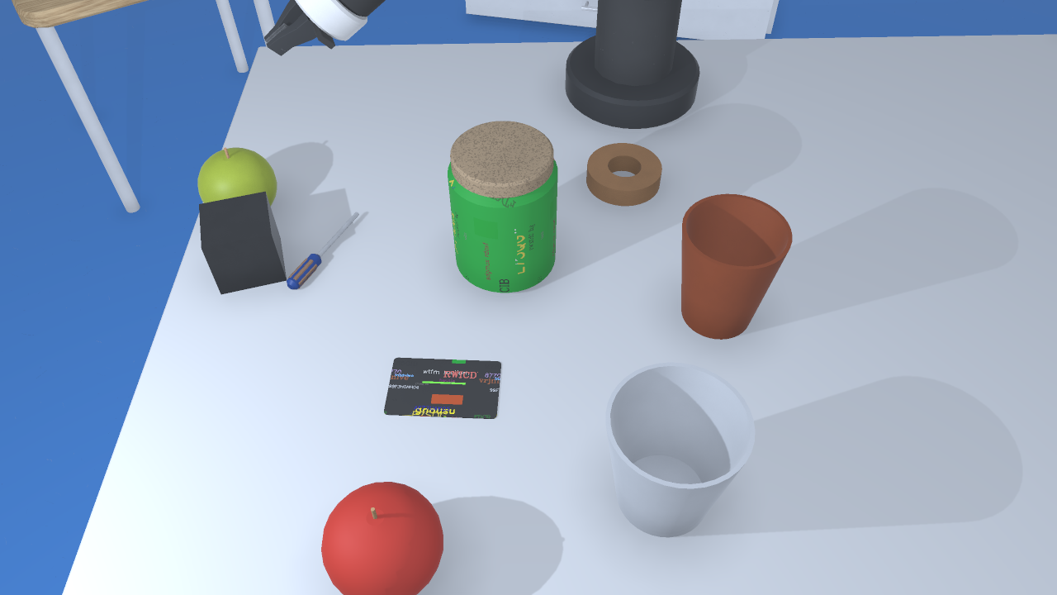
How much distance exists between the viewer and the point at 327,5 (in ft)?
2.402

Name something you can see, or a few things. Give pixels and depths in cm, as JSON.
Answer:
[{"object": "screwdriver", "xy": [315, 259], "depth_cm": 71.4}, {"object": "jar", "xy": [504, 205], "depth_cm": 62.2}]

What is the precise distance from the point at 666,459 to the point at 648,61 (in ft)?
1.395

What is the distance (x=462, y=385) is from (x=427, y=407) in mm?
33

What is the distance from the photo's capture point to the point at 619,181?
0.769 meters

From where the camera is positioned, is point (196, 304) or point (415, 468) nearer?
point (415, 468)

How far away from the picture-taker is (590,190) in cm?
78.9

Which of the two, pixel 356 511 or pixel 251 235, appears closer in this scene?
pixel 356 511

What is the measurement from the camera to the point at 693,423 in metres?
0.562

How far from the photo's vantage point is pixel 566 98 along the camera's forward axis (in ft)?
2.919

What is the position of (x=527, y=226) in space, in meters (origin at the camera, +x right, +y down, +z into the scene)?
(-0.001, -0.055, 0.643)

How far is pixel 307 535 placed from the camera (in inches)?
21.91

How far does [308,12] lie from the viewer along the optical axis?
0.735 metres

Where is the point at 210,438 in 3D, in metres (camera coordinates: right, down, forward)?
(-0.235, 0.104, 0.608)

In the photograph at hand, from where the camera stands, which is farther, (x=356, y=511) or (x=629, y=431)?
(x=629, y=431)

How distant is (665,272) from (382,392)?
0.265m

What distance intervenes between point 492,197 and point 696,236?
0.168 m

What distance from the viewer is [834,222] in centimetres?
75.9
